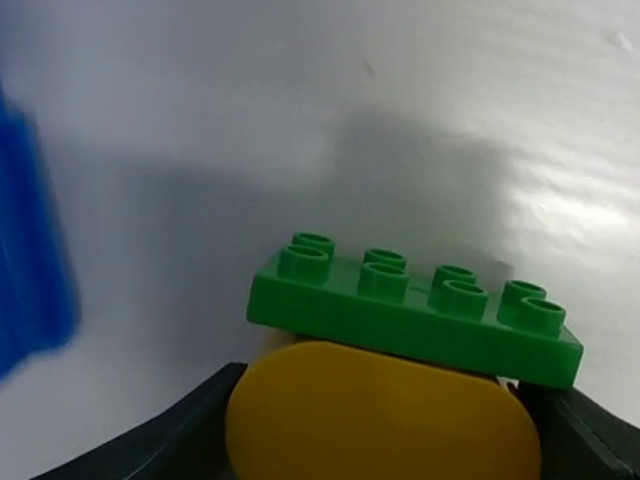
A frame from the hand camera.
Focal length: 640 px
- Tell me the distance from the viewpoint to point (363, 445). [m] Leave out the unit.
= 0.118
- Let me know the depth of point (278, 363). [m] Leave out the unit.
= 0.119
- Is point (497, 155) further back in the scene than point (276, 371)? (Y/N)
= Y
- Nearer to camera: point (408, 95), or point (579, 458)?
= point (579, 458)
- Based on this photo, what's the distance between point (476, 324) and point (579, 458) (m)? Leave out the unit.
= 0.030
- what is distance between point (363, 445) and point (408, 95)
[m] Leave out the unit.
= 0.078
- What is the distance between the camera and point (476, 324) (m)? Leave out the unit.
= 0.114
